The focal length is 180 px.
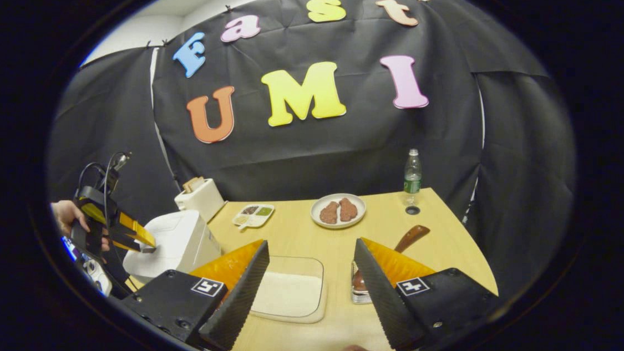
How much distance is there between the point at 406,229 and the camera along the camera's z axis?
45.2 centimetres

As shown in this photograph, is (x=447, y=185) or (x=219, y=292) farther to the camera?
(x=447, y=185)

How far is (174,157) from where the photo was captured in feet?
2.847

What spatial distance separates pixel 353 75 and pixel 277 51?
399mm

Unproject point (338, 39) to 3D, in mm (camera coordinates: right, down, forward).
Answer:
(130, -738, 607)

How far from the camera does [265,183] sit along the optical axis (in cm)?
86.3

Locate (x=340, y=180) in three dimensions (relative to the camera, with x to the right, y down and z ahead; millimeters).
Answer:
(130, 26, 811)

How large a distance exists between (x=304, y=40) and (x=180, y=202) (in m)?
1.018

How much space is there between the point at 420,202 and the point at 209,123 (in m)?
1.043

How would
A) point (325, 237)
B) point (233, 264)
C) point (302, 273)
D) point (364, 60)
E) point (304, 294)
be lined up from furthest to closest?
point (364, 60), point (325, 237), point (302, 273), point (304, 294), point (233, 264)

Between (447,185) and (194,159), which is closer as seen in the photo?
(447,185)

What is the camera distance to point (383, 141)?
2.384 feet

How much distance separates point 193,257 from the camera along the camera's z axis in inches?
11.27

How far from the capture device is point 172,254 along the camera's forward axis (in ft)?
0.813

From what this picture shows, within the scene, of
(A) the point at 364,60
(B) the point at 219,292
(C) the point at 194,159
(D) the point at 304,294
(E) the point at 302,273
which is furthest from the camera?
(C) the point at 194,159

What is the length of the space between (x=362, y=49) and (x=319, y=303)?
1044mm

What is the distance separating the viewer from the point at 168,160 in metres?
0.854

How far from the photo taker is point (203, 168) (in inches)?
34.49

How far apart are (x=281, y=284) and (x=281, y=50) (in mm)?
1035

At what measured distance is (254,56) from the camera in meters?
0.670

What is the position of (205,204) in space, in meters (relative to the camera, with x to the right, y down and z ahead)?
(-0.477, 0.148, 0.690)

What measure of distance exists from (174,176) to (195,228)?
79.7 centimetres

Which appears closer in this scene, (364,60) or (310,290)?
(310,290)
